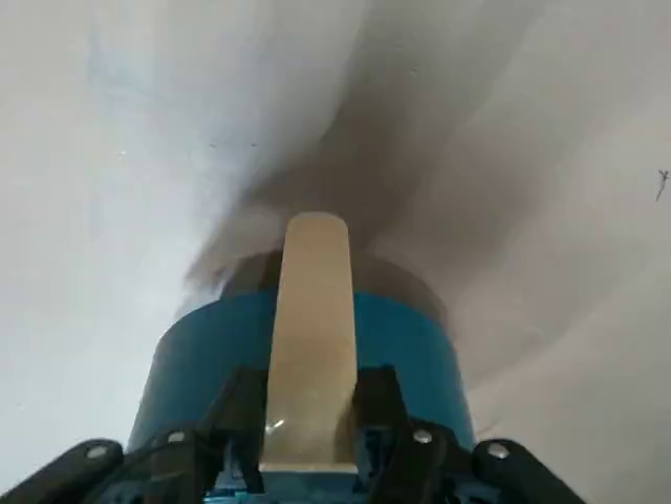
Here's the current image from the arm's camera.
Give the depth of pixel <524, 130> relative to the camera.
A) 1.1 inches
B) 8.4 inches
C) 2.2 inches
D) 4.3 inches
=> B
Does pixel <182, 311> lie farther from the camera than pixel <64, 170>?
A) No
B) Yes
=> B
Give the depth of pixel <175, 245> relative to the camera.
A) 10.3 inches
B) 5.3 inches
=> A
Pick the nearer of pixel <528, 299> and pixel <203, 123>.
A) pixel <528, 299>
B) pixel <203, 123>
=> B
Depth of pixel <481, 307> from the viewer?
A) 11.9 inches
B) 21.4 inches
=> A
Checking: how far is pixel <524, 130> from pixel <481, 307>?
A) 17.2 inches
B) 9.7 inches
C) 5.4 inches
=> C
